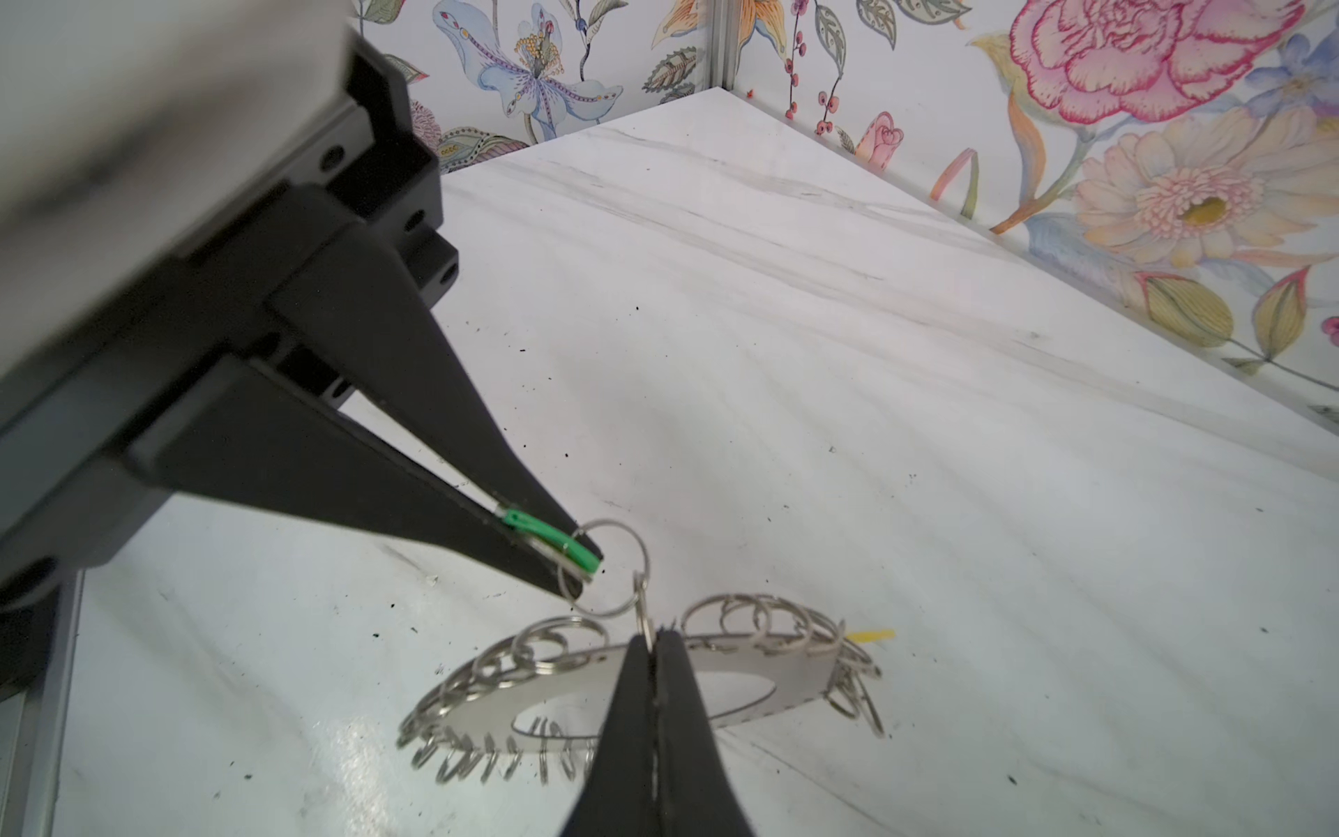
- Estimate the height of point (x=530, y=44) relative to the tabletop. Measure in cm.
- 8cm
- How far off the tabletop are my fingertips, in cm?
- 16cm
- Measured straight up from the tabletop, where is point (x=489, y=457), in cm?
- 19cm
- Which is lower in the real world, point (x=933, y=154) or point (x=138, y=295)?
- point (x=933, y=154)
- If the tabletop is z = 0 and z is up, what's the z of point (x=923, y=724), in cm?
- 0cm
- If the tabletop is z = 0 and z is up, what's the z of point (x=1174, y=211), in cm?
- 6cm
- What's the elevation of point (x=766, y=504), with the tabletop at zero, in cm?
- 0cm
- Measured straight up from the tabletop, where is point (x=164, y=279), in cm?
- 22cm
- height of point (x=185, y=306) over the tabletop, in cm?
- 22cm
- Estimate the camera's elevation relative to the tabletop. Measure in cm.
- 27cm
